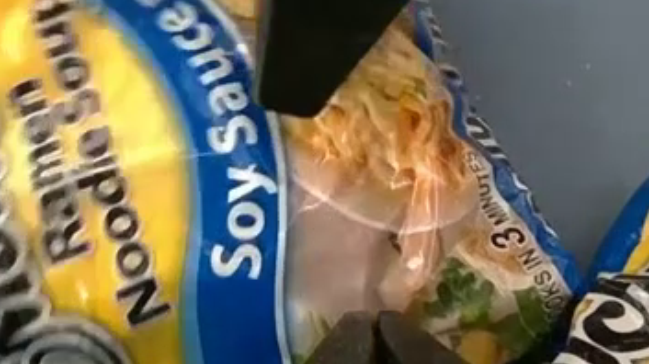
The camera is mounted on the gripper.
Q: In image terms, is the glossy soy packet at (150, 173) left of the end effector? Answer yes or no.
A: Yes.
